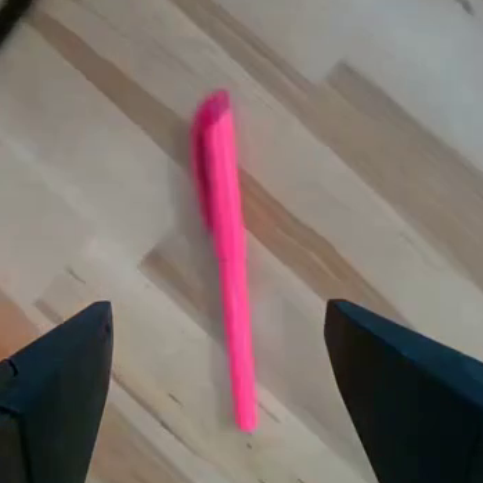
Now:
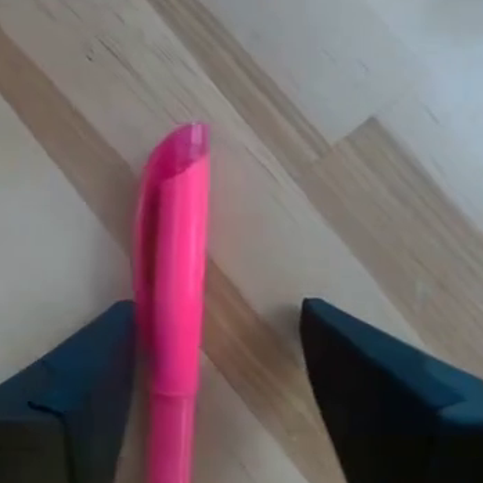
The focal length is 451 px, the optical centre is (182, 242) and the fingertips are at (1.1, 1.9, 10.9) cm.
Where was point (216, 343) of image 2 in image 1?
[256, 225]
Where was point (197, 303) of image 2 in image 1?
[237, 203]
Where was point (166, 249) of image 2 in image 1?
[215, 172]
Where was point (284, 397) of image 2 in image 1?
[303, 253]
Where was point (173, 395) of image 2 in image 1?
[232, 259]
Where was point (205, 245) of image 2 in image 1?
[237, 166]
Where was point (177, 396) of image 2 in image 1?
[236, 257]
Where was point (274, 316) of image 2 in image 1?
[290, 204]
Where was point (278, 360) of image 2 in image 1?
[297, 231]
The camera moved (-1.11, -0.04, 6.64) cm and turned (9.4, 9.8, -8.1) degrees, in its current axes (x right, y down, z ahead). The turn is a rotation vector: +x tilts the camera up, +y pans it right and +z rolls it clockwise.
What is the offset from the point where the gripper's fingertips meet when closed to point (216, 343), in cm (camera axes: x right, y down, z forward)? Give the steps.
Same point in image 1: (256, 225)
Lens distortion: small
Without the rotation = (256, 225) rotated by (-9.4, -9.8, 8.1) degrees = (175, 304)
Shift in x = 175 - 216 = -41 px
Pixels from centre = 175 - 182 = -7 px
Depth = (focal length * move right - pixels from centre * move ahead) / shift = (451 * (-1.11) - (-7) * 6.64) / (-41) = (-500.61 - (-46.48)) / (-41) = -454.13 / (-41) = 11.1 cm
Right of the camera = (x - centre x) * depth / focal length = (216 - 182) * 11.1 / 451 = 0.8 cm
Down from the camera = (y - centre y) * depth / focal length = (343 - 242) * 11.1 / 451 = 2.5 cm
Offset = (right, down, depth) - fingertips = (0.8, 2.5, 11.1) - (1.1, 1.9, 10.9) = (-0.3, 0.6, 0.2) cm
Between the fingers? yes
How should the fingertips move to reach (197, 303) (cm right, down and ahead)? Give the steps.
Same point in image 1: (237, 203)
Lens distortion: small
Without the rotation = (237, 203) rotated by (-9.4, -9.8, 8.1) degrees = (159, 280)
Shift in x = 159 - 197 = -38 px
Pixels from centre = 159 - 182 = -23 px
Depth = (focal length * move right - pixels from centre * move ahead) / shift = (451 * (-1.11) - (-23) * 6.64) / (-38) = (-500.61 - (-152.72)) / (-38) = -347.89 / (-38) = 9.2 cm
Right of the camera = (x - centre x) * depth / focal length = (197 - 182) * 9.2 / 451 = 0.3 cm
Down from the camera = (y - centre y) * depth / focal length = (303 - 242) * 9.2 / 451 = 1.2 cm
Offset = (right, down, depth) - fingertips = (0.3, 1.2, 9.2) - (1.1, 1.9, 10.9) = (-0.8, -0.7, -1.7) cm
Between the fingers? maybe
